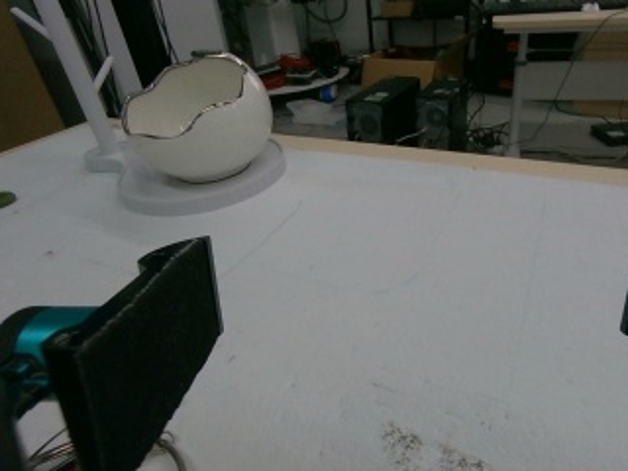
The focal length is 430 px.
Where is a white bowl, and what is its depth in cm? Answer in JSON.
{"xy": [210, 87], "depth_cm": 43.5}
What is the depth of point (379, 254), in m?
0.313
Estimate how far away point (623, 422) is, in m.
0.193
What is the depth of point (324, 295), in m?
0.280
